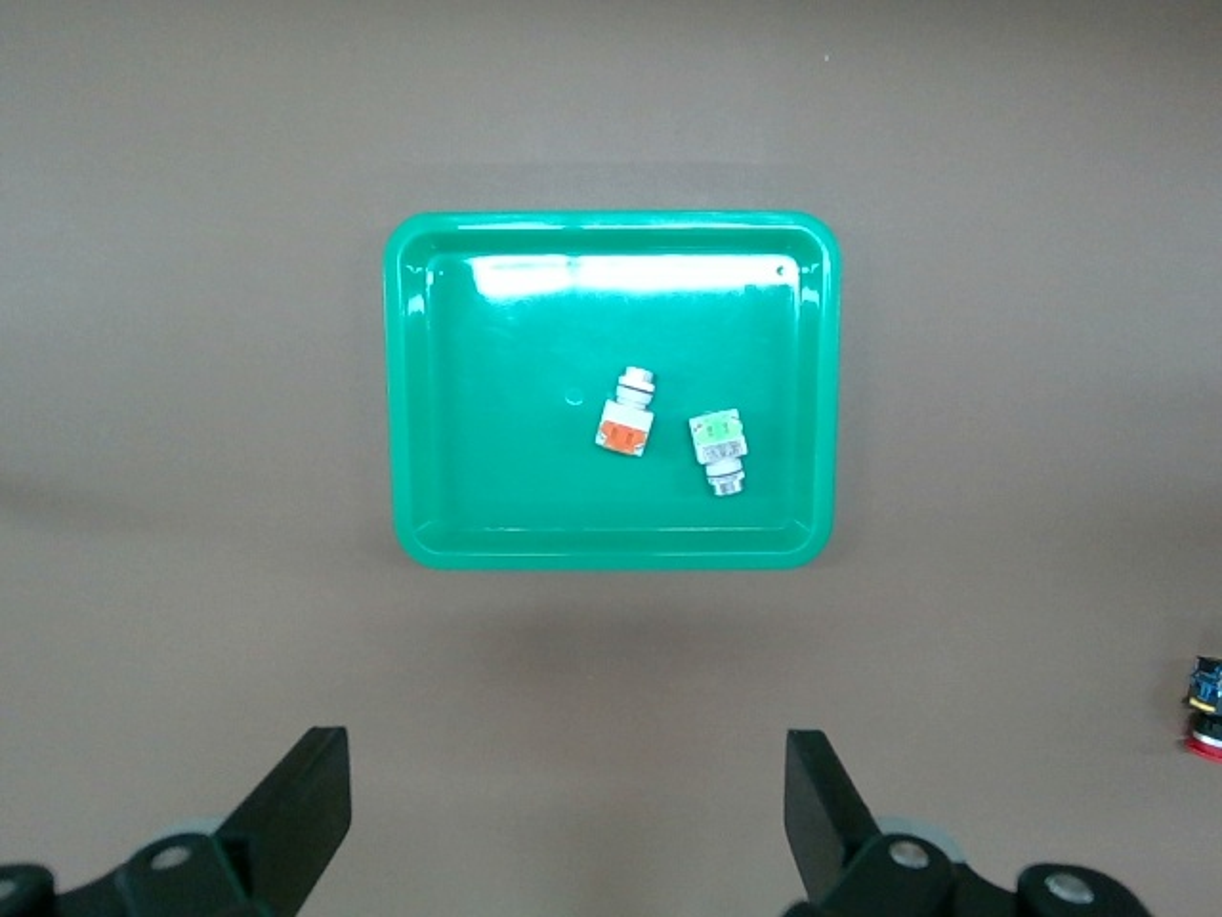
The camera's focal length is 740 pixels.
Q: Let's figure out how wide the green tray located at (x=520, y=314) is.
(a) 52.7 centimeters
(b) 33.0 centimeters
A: b
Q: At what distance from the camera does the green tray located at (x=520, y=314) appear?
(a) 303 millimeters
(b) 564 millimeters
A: b
